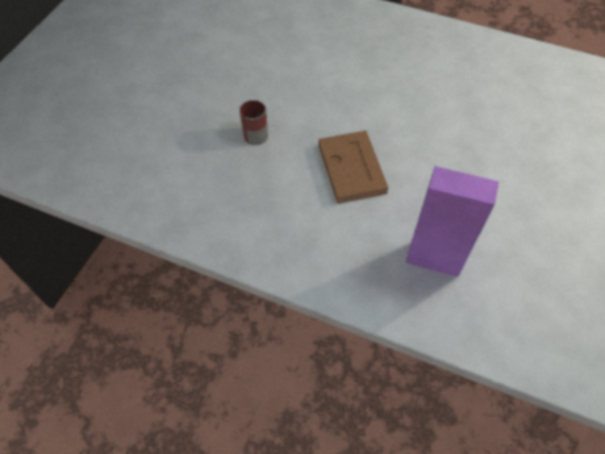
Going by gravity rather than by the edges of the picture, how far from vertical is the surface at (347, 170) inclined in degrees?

89

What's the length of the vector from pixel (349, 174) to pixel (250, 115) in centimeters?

24

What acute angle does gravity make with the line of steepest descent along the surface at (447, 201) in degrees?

0

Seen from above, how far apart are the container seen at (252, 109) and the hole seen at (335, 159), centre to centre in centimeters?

18

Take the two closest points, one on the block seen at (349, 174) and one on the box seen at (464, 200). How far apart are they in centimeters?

11

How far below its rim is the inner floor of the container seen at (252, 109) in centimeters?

7

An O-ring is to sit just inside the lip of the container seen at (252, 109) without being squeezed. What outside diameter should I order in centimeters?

5

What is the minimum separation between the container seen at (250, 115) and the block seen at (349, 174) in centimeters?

10

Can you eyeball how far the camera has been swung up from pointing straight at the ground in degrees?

33

